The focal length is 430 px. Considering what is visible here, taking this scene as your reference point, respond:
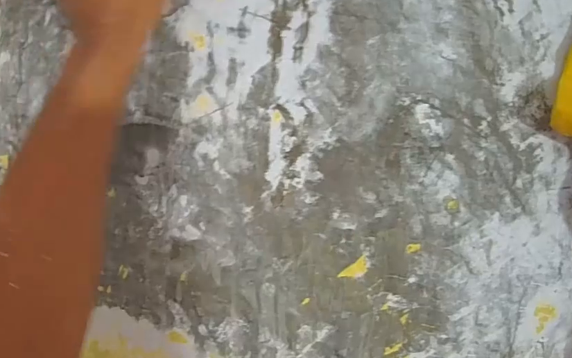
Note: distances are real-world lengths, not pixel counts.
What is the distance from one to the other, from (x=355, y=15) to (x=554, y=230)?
7.44 inches

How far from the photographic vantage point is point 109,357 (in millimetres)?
325

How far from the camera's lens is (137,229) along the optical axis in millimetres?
306

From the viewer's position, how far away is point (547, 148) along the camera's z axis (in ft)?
0.785

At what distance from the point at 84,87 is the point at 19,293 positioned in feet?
0.397

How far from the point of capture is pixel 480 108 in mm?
249

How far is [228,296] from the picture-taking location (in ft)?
0.965

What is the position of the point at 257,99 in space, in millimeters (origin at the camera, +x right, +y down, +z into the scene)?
(-18, -53, 280)

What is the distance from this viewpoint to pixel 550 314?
0.244m

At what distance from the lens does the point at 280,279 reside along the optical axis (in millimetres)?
285

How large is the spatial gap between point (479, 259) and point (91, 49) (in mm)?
274

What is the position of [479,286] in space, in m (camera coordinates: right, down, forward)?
(0.130, 0.066, 0.254)

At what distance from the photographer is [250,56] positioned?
0.278 meters

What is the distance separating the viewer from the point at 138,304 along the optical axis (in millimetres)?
312

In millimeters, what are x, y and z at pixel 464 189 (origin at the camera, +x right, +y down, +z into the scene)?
(114, 4, 255)

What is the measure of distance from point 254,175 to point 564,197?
0.212 meters
